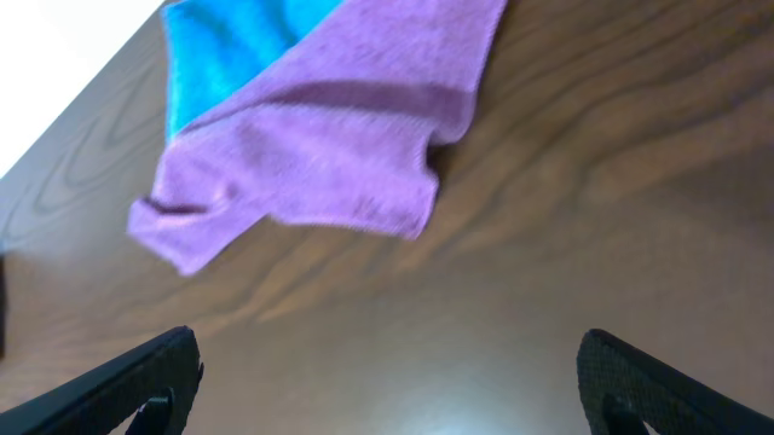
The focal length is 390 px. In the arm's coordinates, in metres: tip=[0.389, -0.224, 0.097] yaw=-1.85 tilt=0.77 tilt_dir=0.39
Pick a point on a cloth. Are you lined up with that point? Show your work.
Cloth: pixel (302, 155)
Going straight down, the gripper lands at: (500, 319)
Offset right in the picture ~ -0.113 m
Offset up in the picture ~ 0.092 m
Picture right, in the arm's axes = (cos(yaw), sin(yaw)) = (cos(-1.85), sin(-1.85)) = (-0.276, -0.961)
Picture up, in the arm's axes = (-sin(yaw), cos(yaw)) = (0.961, -0.276)
Move = offset right * picture right + offset up * picture up = -0.113 * (-0.276, -0.961) + 0.092 * (0.961, -0.276) = (0.120, 0.083) m
New position = tip + move = (0.389, -0.224) + (0.120, 0.083) = (0.509, -0.141) m
Length of the move = sqrt(0.120**2 + 0.083**2) = 0.146 m
Lined up (within 0.02 m)? 0.146 >= 0.02, so no
